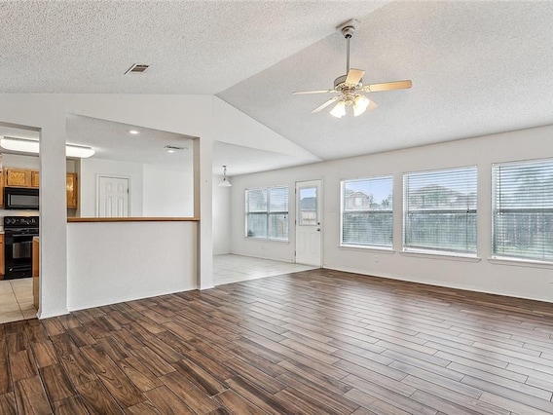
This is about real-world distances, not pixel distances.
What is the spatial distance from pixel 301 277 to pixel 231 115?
10.4 feet

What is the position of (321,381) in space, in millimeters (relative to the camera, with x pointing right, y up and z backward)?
(317, -1226, -2248)

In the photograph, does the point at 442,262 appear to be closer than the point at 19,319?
No

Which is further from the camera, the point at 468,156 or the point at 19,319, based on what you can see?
the point at 468,156

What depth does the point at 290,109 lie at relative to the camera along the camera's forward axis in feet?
16.5

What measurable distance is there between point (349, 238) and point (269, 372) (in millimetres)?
4696

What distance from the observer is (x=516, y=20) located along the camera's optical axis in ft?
9.30

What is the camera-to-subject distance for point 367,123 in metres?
5.07

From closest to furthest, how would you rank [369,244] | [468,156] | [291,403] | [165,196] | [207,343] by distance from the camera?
[291,403] → [207,343] → [468,156] → [369,244] → [165,196]

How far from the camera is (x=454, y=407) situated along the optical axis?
77.9 inches

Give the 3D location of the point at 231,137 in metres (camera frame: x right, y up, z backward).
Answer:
(-0.76, 1.16, -5.23)

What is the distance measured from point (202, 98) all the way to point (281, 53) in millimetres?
1796

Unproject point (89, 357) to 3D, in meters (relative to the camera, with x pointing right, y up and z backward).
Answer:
(-1.55, -1.24, -2.57)

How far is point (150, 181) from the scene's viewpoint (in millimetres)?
7804

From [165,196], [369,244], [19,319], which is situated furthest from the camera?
[165,196]

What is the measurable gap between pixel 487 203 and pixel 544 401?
3446 mm

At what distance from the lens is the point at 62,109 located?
3.65 metres

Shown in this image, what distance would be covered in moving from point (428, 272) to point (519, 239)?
1367mm

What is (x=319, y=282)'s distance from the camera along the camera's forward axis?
548 centimetres

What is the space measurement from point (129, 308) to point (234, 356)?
1956mm

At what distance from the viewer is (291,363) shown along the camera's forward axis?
2.50 meters

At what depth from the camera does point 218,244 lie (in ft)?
30.4

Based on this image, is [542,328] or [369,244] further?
[369,244]
